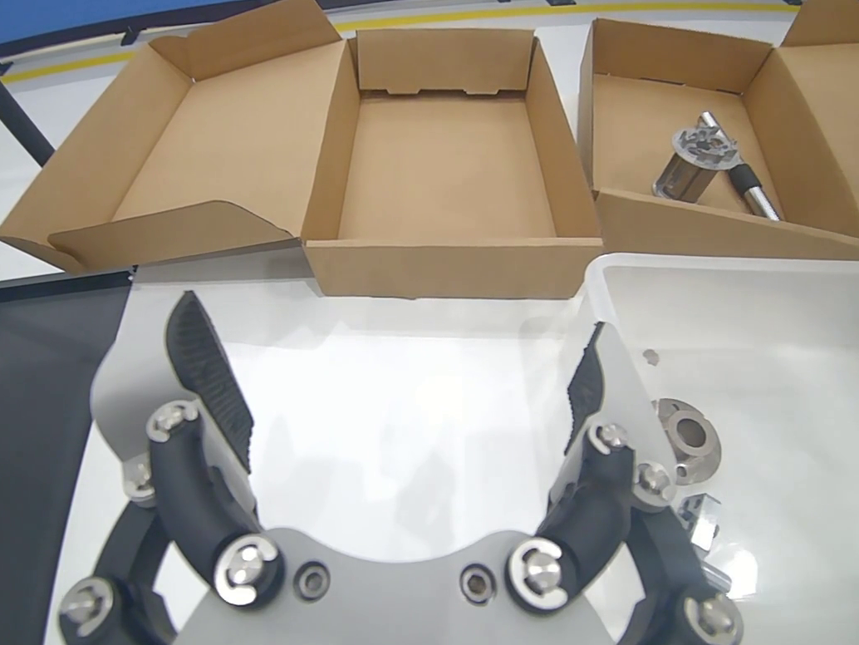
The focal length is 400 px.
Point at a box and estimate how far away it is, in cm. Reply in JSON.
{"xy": [417, 159], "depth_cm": 41.6}
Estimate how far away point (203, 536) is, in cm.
6.8
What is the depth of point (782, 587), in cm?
20.7
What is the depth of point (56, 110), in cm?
121.5
